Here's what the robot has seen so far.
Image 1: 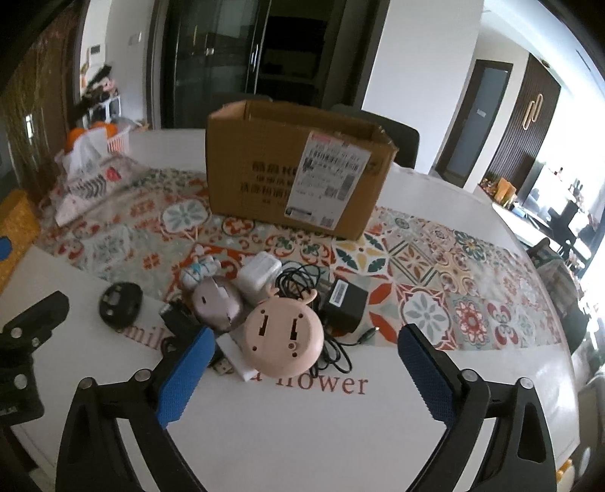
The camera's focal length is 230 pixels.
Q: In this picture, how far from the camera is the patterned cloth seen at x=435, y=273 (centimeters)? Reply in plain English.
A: About 33.5 centimeters from the camera.
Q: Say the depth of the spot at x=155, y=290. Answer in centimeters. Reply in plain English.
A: It's 23.2 centimeters away.
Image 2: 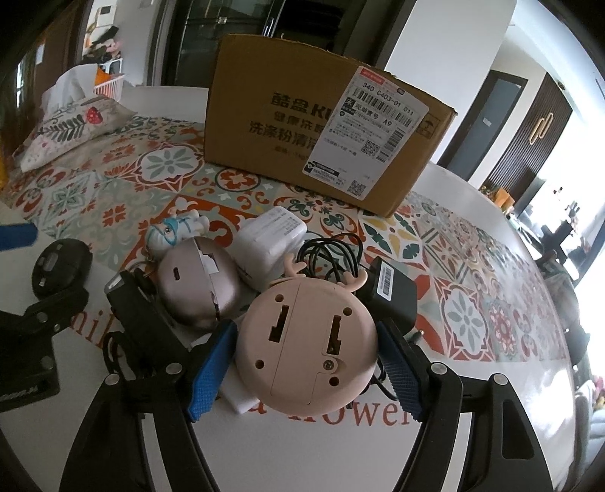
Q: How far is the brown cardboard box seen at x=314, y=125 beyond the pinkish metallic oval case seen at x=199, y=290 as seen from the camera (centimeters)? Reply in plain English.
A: 7.0 centimeters behind.
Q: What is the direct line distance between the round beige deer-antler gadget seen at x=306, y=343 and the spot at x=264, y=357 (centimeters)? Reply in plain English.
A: 2.0 centimeters or so.
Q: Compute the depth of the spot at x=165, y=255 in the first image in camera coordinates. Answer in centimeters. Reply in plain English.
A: It's 26.8 centimeters away.
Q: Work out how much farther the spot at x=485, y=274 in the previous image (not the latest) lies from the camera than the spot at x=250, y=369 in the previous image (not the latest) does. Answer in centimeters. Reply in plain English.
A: 17.5 centimeters behind.
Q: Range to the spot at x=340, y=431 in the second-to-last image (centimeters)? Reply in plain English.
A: Depth: 17.0 centimeters.
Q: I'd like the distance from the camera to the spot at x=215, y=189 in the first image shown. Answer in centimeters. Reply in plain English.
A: The camera is 30.1 centimeters from the spot at x=215, y=189 in the first image shown.
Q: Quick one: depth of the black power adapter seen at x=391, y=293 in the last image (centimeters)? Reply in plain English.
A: About 15.1 centimeters.
